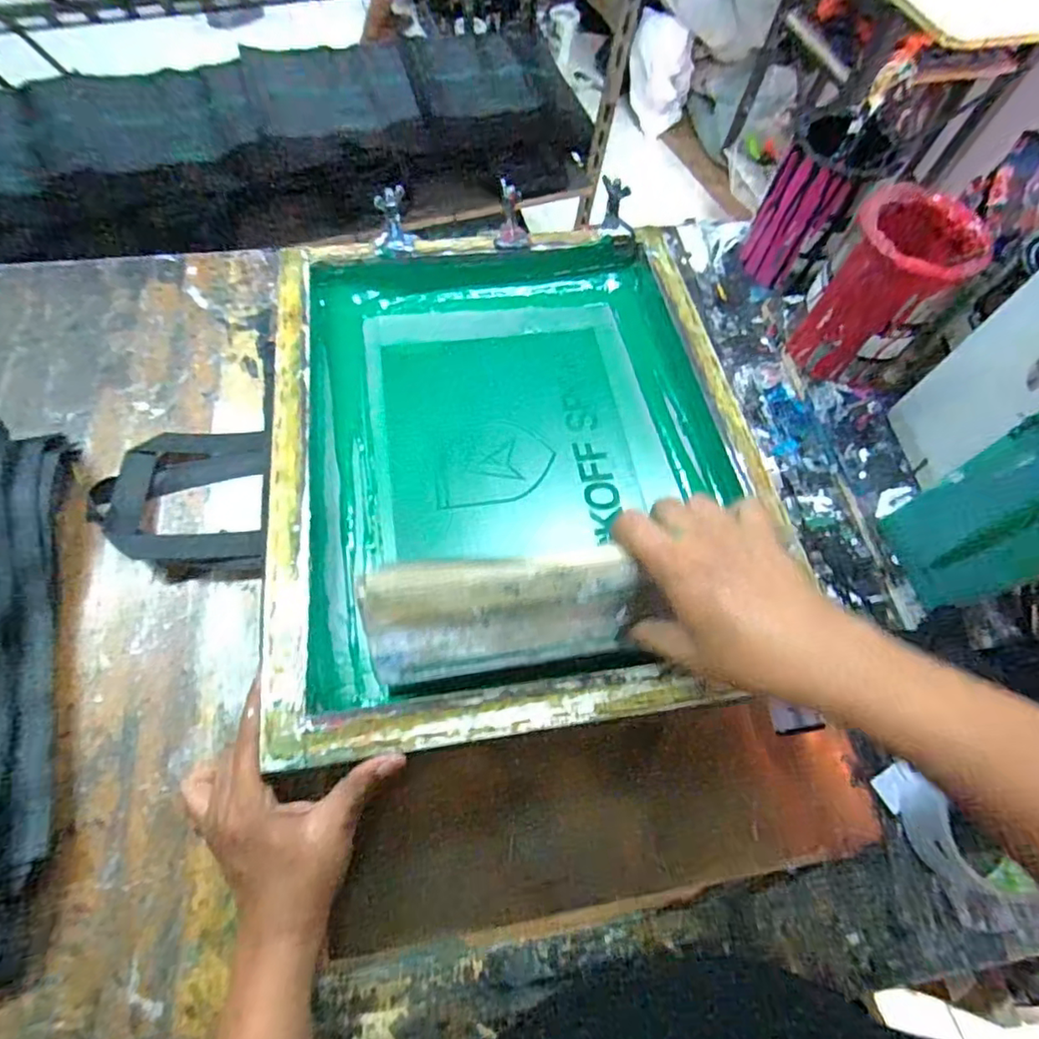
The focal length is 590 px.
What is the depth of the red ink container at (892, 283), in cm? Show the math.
Opposite edges: (787, 352), (975, 214)
Actual size ≈ 21.8 cm
Size in pixels = √((975 − 787)² + (352 − 214)²) = 233 px
Depth = focal length × actual size ÷ size in pixels = 590 × 21.8 ÷ 233 = 55.2 cm
